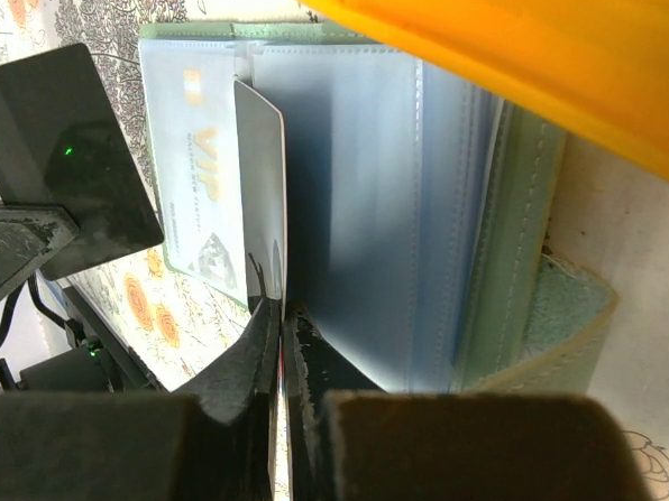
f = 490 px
The point at <475, 170>: less than 4 centimetres from camera? (Y/N) -> N
Range to the point at <14, 22>? Give it in centimeters. -> Estimated at 31.5 centimetres.
depth of the point at <511, 133>
Give it in centimeters. -> The depth is 9.2 centimetres.
